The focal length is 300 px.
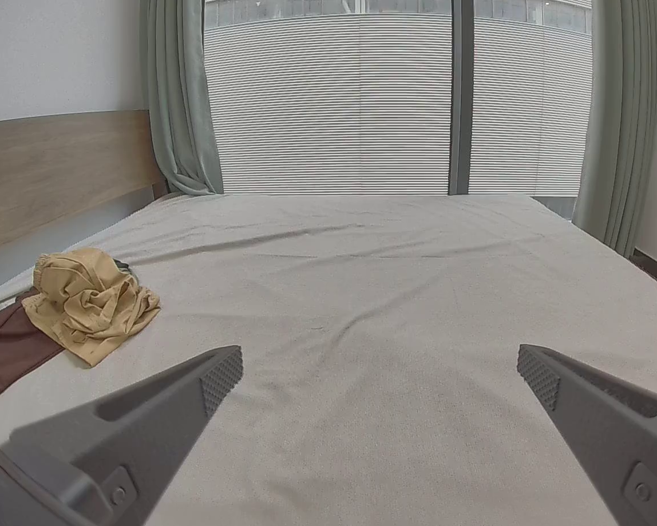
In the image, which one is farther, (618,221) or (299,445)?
(618,221)

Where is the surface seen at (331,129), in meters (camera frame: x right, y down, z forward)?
(-0.001, -0.672, 1.413)

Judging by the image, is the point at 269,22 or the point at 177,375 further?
the point at 269,22

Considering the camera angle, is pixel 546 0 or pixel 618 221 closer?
pixel 546 0

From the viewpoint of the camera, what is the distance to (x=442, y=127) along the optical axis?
1.333 meters

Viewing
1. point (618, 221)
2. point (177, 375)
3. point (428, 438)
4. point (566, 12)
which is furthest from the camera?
point (618, 221)

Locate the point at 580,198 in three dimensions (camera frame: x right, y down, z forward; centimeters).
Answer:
(129.1, -27.9, 116.2)

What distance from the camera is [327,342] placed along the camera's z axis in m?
0.539

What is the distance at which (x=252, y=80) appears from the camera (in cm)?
134.5

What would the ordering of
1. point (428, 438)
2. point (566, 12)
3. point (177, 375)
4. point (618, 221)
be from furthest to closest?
point (618, 221) → point (566, 12) → point (428, 438) → point (177, 375)

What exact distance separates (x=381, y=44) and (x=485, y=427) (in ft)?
5.052

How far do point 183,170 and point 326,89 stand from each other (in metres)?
0.863

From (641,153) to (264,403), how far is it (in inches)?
74.81

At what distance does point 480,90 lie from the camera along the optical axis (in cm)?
112.6

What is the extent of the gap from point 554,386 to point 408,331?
481 mm

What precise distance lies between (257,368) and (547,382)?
0.482 metres

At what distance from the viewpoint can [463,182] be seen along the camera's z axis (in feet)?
4.367

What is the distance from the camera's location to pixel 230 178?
1599mm

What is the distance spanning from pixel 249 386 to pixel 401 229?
2.326ft

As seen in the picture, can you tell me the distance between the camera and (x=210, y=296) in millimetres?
695

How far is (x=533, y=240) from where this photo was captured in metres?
0.800

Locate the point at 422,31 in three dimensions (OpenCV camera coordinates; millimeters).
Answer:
(439, -1134, 1124)

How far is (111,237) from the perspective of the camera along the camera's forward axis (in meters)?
1.044
